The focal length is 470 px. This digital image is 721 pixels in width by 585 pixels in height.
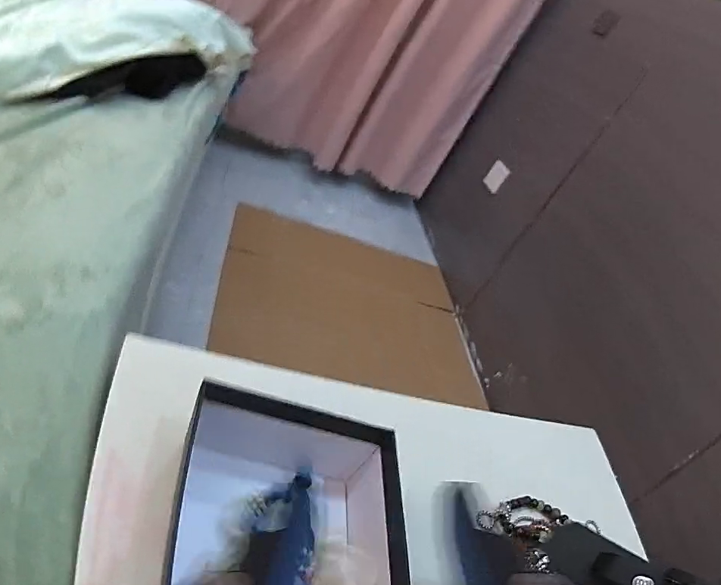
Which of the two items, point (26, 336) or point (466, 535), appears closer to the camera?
point (466, 535)

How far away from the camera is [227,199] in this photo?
1.334 meters

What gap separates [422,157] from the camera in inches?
67.22

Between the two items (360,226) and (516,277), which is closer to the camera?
(516,277)

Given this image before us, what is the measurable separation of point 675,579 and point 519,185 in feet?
4.256

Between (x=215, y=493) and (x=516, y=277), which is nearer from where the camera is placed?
(x=215, y=493)

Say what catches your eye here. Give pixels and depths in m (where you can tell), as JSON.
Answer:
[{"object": "white table", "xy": [525, 454], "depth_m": 0.363}, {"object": "pale crumpled bag", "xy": [354, 579], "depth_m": 0.202}, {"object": "black box", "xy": [400, 530], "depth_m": 0.198}, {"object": "blue braided bracelet", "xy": [297, 521]}]

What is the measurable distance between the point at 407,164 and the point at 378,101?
10.94 inches

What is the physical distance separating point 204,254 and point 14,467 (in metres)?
0.956

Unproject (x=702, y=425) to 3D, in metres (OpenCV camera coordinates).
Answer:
(0.568, 0.195, 0.599)

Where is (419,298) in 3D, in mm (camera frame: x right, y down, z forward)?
(175, 17, 1371)

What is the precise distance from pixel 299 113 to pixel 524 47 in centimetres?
83.0

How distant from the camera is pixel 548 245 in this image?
1.102 m

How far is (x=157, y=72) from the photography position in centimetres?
57.8

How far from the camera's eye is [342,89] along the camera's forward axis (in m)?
1.482

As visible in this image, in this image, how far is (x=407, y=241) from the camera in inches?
63.93

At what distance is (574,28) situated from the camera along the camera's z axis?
3.949 feet

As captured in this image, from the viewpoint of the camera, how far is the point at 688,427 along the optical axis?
24.49 inches
